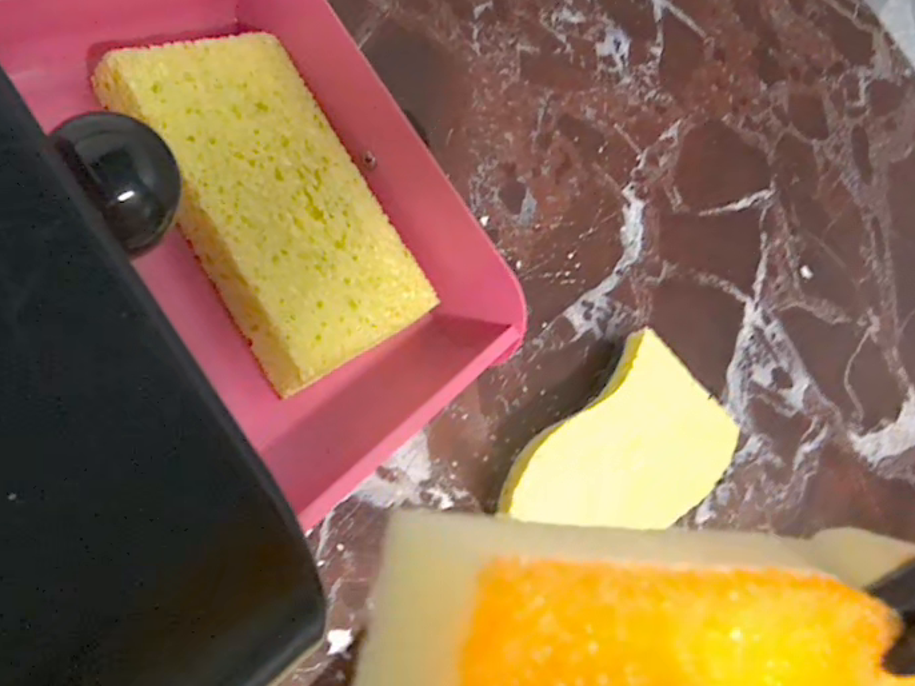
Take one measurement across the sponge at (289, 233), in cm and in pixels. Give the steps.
Real size ≈ 12.1 cm
Edges: (176, 44), (362, 353)
Size in the image = sqrt((362 - 176)^2 + (353 - 44)^2) = 361 px
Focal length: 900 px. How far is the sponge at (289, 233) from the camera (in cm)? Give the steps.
Distance = focal length * real size / size in the image = 900 * 12.1 / 361 = 30.2 cm
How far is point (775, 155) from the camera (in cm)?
51.9
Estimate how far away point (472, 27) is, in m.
0.453
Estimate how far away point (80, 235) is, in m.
0.156
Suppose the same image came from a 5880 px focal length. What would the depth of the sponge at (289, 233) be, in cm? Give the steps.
Distance = focal length * real size / size in the image = 5880 * 12.1 / 361 = 197.1 cm
